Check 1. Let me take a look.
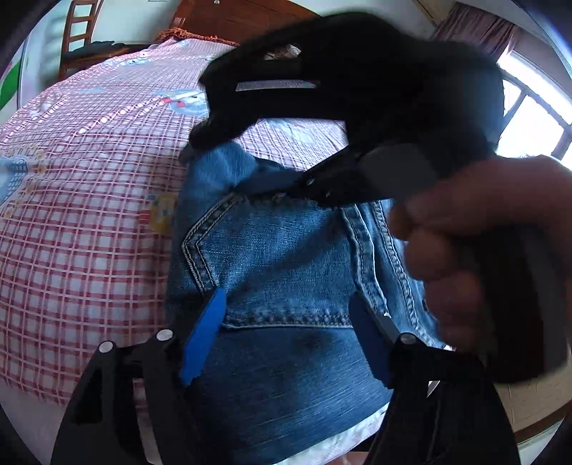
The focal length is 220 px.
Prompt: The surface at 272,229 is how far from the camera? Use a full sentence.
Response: The camera is separated from the surface at 272,229 by 14.4 cm.

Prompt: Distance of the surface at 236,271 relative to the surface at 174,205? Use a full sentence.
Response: The surface at 174,205 and the surface at 236,271 sit about 8.4 cm from each other.

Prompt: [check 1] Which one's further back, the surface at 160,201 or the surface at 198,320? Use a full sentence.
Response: Measured from the camera, the farther of the surface at 160,201 and the surface at 198,320 is the surface at 160,201.

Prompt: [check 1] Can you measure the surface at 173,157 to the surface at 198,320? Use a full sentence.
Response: From the surface at 173,157 to the surface at 198,320 it is 17.4 cm.

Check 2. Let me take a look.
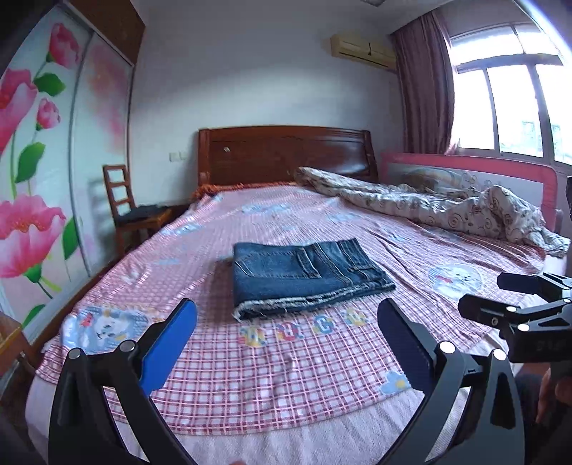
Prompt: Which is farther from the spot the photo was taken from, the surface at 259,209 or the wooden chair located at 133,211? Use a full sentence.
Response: Of the surface at 259,209 and the wooden chair located at 133,211, the one with the larger depth is the wooden chair located at 133,211.

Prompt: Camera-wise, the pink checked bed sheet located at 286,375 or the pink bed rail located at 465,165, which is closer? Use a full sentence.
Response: In the comparison between the pink checked bed sheet located at 286,375 and the pink bed rail located at 465,165, the closer to the camera is the pink checked bed sheet.

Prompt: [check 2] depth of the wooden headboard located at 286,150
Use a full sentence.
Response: The wooden headboard located at 286,150 lies at roughly 221.9 cm from the camera.

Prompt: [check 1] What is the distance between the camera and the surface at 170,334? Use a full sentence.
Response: Seen from the camera, the surface at 170,334 lies at a depth of 6.6 cm.

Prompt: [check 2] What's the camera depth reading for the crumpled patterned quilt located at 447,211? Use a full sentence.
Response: The crumpled patterned quilt located at 447,211 has a depth from the camera of 74.3 cm.

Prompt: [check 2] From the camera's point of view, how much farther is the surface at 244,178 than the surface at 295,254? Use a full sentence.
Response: The surface at 244,178 sits deeper in the scene than the surface at 295,254, by 165.6 cm.

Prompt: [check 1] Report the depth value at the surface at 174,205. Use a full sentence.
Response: From where the picture was taken, the surface at 174,205 is about 15.6 cm away.

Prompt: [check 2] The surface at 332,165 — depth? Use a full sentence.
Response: Along the camera's viewing axis, the surface at 332,165 is 236.1 cm out.

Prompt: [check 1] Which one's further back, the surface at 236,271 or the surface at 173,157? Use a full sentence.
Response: Between the surface at 236,271 and the surface at 173,157, the greater distance from the camera belongs to the surface at 173,157.

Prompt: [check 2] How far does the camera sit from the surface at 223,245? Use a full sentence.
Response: The surface at 223,245 is at a depth of 66.4 cm.

